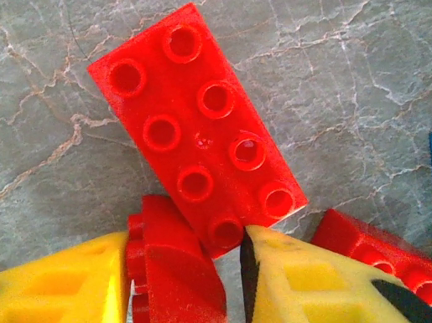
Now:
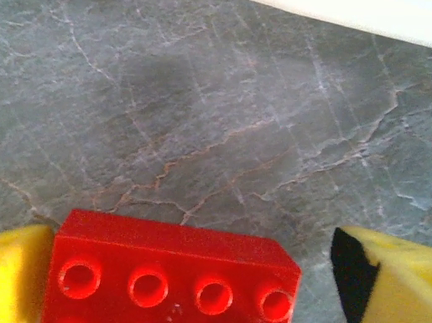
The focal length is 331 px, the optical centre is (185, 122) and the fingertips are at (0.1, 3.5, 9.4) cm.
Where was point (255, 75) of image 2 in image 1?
out of view
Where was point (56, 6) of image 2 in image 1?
out of view
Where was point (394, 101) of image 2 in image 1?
out of view
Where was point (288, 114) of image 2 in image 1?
out of view
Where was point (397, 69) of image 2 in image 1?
out of view
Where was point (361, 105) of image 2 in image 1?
out of view
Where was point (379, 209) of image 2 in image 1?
[353, 97]
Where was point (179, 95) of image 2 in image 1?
out of view
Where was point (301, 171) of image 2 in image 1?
[277, 45]
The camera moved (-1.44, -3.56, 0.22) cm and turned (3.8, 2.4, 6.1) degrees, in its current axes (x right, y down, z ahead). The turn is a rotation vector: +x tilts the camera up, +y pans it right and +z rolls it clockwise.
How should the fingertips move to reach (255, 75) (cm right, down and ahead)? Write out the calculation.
Match in image 1: out of view, so can't triangulate
Depth by eye ≈ 10.0 cm
Right of the camera = (x - centre x) · depth / focal length = (255 - 185) · 10.0 / 331 = 2.1 cm
Down from the camera = (y - centre y) · depth / focal length = (75 - 122) · 10.0 / 331 = -1.4 cm
From the fingertips = (right, down, depth) - fingertips = (2.1, -1.4, 10.0) - (0.1, 3.5, 9.4) = (2.0, -4.9, 0.6) cm
Between the fingers? no
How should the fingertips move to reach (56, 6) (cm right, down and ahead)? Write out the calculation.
Match in image 1: out of view, so can't triangulate
Depth by eye ≈ 9.1 cm
Right of the camera = (x - centre x) · depth / focal length = (56 - 185) · 9.1 / 331 = -3.5 cm
Down from the camera = (y - centre y) · depth / focal length = (6 - 122) · 9.1 / 331 = -3.2 cm
From the fingertips = (right, down, depth) - fingertips = (-3.5, -3.2, 9.1) - (0.1, 3.5, 9.4) = (-3.6, -6.7, -0.3) cm
Between the fingers? no
